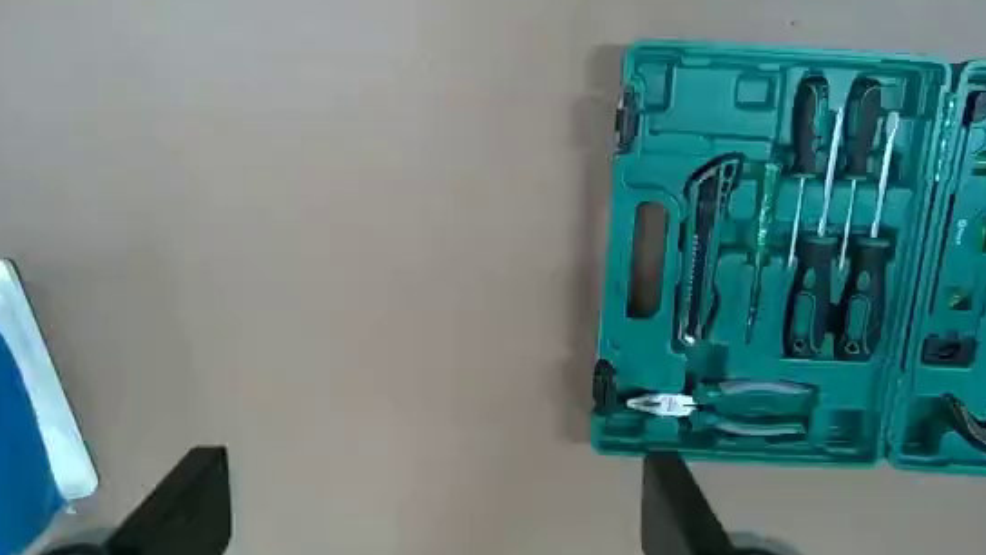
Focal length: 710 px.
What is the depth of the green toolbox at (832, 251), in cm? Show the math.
Physical span ≈ 35.1 cm
Opposite edges: (821, 461), (844, 52)
Span in pixels = √((844 - 821)² + (461 - 52)²) = 410 px
Depth = focal length × physical span / span in pixels = 710 × 35.1 / 410 = 60.8 cm
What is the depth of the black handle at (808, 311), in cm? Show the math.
Physical span ≈ 10.7 cm
Opposite edges: (802, 359), (819, 236)
Span in pixels = √((819 - 802)² + (359 - 236)²) = 124 px
Depth = focal length × physical span / span in pixels = 710 × 10.7 / 124 = 61.3 cm
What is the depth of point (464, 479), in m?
0.658
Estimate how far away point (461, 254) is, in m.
0.614
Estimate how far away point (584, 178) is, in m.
0.599
